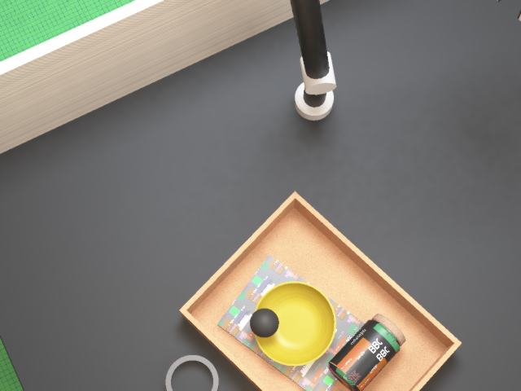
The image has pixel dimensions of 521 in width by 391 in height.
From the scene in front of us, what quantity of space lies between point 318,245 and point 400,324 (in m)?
0.21

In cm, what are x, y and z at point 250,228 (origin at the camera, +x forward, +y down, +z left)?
(194.2, 6.2, 1.9)

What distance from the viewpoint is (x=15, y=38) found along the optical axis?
276.0 cm

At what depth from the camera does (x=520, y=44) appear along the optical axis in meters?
2.04

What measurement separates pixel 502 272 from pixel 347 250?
11.67 inches

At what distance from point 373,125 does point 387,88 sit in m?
0.08

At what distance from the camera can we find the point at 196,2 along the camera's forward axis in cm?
178.3

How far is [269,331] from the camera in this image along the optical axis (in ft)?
5.94

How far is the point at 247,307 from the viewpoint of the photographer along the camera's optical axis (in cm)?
188.9

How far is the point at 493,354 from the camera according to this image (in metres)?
1.88

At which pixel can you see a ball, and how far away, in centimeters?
(264, 322), 180.7 centimeters

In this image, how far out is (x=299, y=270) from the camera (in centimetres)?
191.9

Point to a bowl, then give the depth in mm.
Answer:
(298,323), 1871 mm

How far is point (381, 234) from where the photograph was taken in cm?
193.9

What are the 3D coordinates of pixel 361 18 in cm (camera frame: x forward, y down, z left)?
(204.9, -35.1, -19.9)

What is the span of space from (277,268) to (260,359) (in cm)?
16.9
